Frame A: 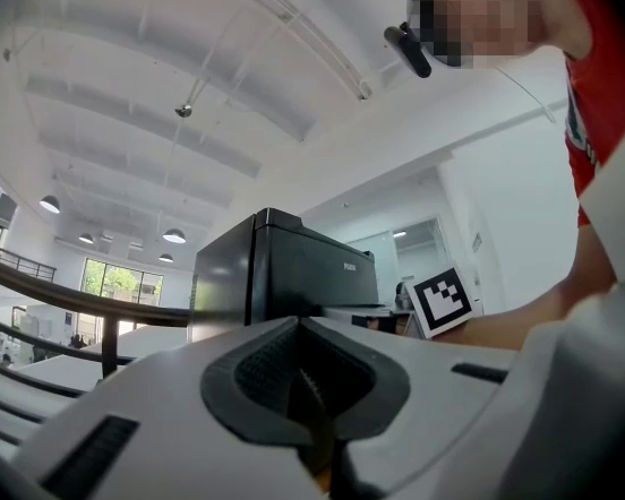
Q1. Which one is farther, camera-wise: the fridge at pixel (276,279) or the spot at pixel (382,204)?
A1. the spot at pixel (382,204)

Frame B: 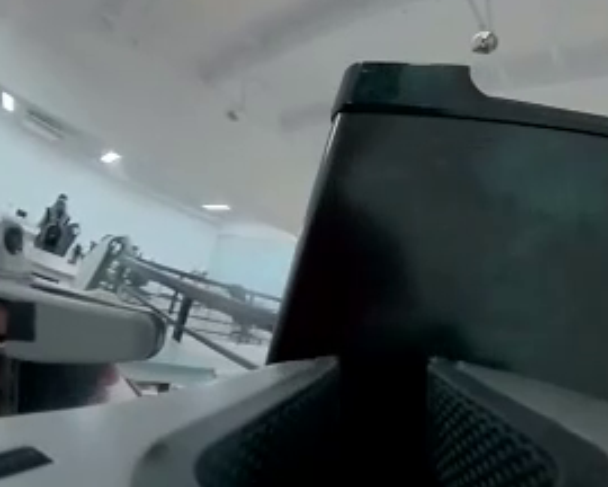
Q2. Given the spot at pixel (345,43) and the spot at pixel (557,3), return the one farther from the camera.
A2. the spot at pixel (345,43)

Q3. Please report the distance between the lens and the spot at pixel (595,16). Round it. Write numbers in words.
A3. one hundred eighty centimetres

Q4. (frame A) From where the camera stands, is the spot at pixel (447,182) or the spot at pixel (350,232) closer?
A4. the spot at pixel (447,182)

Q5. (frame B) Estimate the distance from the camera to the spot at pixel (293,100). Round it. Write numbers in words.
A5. four hundred eighty centimetres

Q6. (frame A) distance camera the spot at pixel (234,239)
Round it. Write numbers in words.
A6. twenty-eight centimetres

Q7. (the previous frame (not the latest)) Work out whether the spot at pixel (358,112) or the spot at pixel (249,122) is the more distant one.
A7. the spot at pixel (249,122)

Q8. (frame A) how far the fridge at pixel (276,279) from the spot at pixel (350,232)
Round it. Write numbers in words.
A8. four hundred centimetres

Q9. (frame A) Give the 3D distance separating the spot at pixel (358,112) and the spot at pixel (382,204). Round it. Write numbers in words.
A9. two hundred twenty centimetres

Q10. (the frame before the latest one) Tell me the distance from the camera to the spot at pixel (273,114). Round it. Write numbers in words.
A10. two hundred thirteen centimetres

